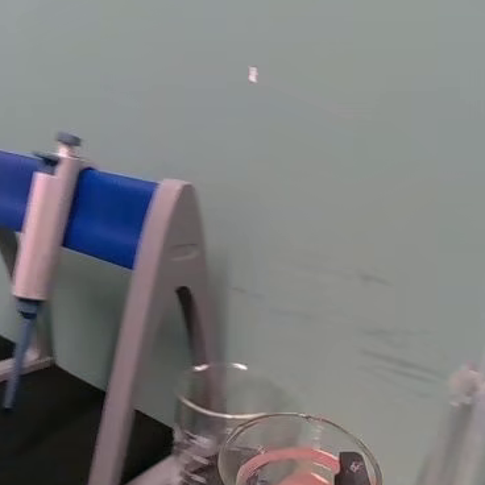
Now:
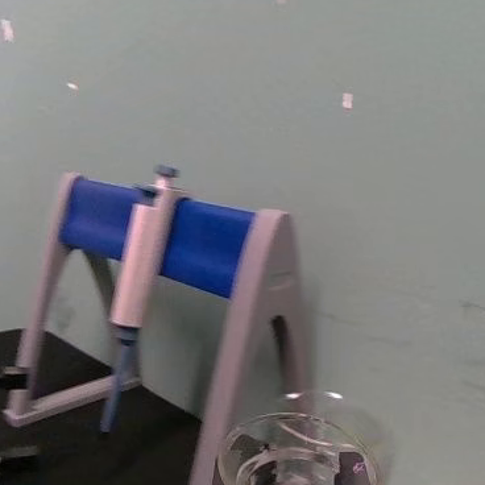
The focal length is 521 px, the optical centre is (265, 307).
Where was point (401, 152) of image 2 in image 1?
[302, 127]
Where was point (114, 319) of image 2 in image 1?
[14, 292]
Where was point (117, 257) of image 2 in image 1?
[19, 228]
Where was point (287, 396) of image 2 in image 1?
[196, 368]
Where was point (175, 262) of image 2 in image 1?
[78, 233]
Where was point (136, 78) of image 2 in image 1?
[42, 44]
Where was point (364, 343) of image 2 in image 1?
[270, 314]
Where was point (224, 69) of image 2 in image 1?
[132, 38]
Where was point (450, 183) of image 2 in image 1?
[346, 158]
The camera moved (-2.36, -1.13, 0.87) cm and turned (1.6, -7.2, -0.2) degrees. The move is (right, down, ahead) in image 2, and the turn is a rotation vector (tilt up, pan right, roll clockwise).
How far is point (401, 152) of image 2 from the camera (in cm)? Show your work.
Match in image 1: (302, 127)
Lens distortion: small
Without the rotation = (302, 127) rotated by (-1.6, 7.2, 0.2) degrees = (369, 140)
Parallax in x = 369 - 401 = -32 px
Pixels from centre = 369 - 265 = 104 px
Depth = (focal length * move right - pixels from centre * move ahead) / parallax = (521 * (-2.36) - 104 * 0.87) / (-32) = (-1229.56 - 90.48) / (-32) = -1320.04 / (-32) = 41.3 cm
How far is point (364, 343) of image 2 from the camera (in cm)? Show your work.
Match in image 1: (270, 314)
Lens distortion: small
Without the rotation = (270, 314) rotated by (-1.6, 7.2, 0.2) degrees = (336, 329)
Parallax in x = 336 - 364 = -28 px
Pixels from centre = 336 - 265 = 71 px
Depth = (focal length * move right - pixels from centre * move ahead) / parallax = (521 * (-2.36) - 71 * 0.87) / (-28) = (-1229.56 - 61.77) / (-28) = -1291.33 / (-28) = 46.1 cm
